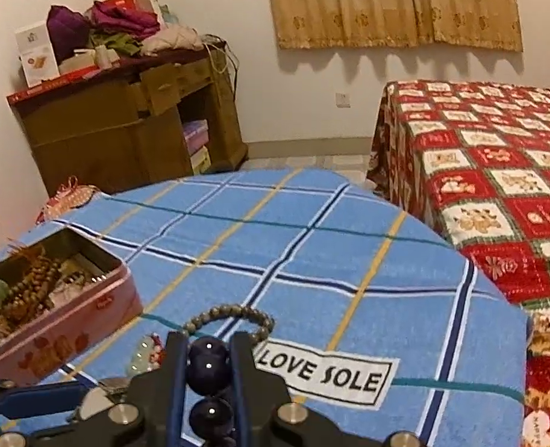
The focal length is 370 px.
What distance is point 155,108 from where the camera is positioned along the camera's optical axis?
3.963 ft

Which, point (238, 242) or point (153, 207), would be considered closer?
point (238, 242)

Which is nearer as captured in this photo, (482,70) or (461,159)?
(461,159)

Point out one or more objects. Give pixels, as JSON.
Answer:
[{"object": "dark purple bead bracelet", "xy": [214, 417]}]

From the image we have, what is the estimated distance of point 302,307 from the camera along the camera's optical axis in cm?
26.9

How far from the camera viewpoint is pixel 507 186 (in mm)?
415

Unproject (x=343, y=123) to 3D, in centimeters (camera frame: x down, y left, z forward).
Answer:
(-61.5, -44.1, 222.4)

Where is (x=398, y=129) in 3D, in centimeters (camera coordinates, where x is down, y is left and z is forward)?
(-23.7, -32.1, 88.9)

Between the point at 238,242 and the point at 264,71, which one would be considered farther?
the point at 264,71

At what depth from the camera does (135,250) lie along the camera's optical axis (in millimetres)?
376

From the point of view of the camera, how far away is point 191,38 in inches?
60.49

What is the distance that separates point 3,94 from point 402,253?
5.062ft

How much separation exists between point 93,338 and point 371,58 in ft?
7.046

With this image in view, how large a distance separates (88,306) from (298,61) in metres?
2.113

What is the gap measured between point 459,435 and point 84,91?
1.387 metres

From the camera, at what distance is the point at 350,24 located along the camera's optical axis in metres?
1.828

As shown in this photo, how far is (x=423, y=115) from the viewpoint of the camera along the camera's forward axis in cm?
76.3

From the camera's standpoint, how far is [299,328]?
0.251 meters
